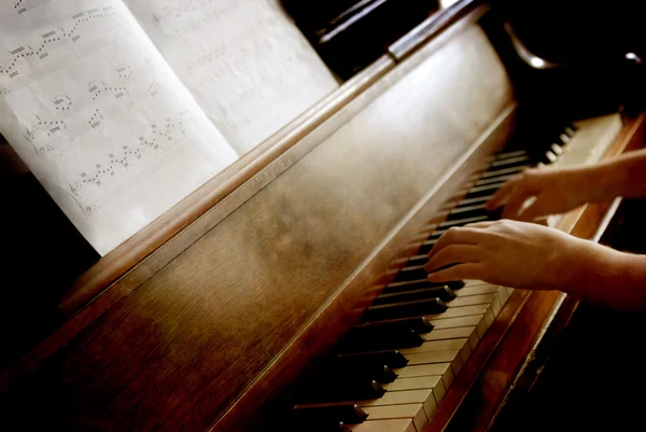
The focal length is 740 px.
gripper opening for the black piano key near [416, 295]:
1.0cm
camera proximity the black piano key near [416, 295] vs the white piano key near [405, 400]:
the white piano key
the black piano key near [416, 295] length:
8.7cm
